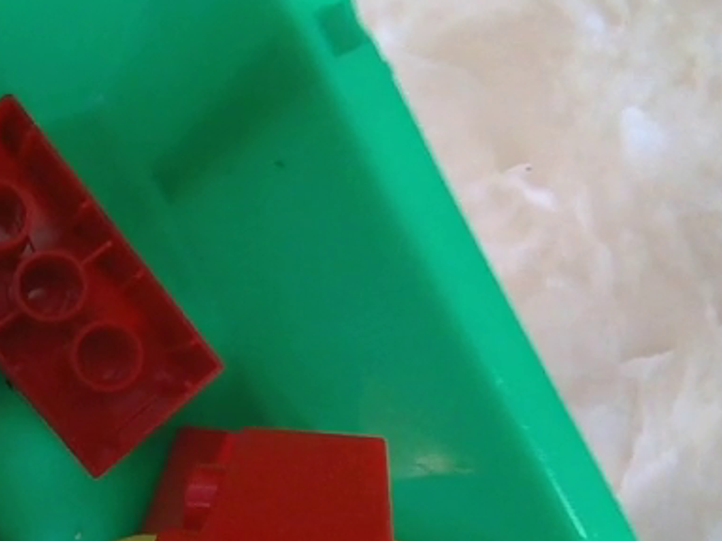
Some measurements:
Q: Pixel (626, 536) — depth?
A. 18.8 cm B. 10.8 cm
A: B
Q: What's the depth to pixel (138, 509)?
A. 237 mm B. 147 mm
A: B
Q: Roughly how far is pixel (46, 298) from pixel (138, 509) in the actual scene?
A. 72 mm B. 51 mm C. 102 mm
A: B
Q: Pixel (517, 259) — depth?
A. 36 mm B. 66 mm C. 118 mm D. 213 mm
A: D
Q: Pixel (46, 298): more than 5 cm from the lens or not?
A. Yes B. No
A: A
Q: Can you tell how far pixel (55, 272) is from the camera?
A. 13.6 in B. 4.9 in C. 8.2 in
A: B
